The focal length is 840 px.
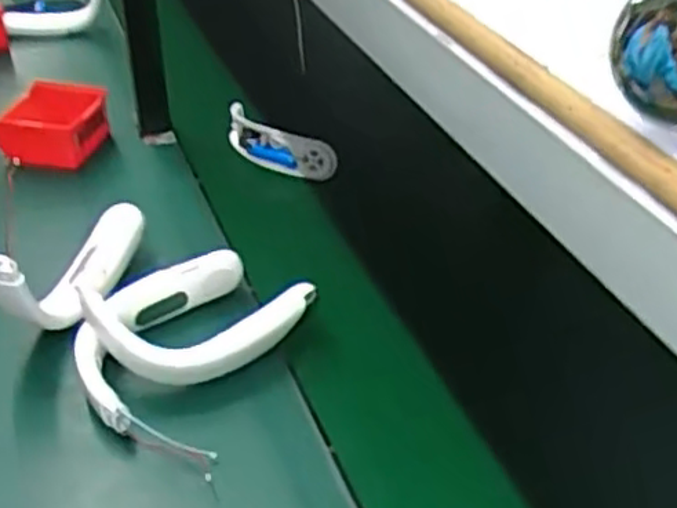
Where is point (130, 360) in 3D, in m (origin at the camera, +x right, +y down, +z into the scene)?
(-0.191, 0.098, 0.769)

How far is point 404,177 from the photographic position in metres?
1.053

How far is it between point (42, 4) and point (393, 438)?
108.0 centimetres

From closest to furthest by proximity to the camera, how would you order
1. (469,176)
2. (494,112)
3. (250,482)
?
1. (250,482)
2. (494,112)
3. (469,176)

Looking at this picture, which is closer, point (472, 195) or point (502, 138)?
point (502, 138)

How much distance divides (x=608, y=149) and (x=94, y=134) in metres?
0.947

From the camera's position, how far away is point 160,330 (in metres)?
0.865

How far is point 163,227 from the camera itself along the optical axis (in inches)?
45.43

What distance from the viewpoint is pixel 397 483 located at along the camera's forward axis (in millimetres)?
755

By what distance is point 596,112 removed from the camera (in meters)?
0.300

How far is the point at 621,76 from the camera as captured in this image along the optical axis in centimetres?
28.3

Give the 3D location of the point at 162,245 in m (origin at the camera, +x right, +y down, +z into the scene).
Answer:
(-0.245, -0.012, 1.162)

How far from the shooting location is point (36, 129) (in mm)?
1051

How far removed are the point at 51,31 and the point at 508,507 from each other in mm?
1052

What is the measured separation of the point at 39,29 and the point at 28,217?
1.642 ft

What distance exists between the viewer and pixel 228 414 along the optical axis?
0.769m

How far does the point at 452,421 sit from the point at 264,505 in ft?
0.643

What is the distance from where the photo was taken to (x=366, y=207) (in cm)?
111.3

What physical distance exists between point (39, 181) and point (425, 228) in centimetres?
49.3

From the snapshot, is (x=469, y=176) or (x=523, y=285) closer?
(x=469, y=176)

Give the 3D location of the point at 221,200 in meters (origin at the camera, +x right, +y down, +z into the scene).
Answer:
(-0.168, -0.076, 1.201)

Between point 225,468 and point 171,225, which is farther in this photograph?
point 171,225

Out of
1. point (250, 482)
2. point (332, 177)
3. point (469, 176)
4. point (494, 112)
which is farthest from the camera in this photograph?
point (332, 177)
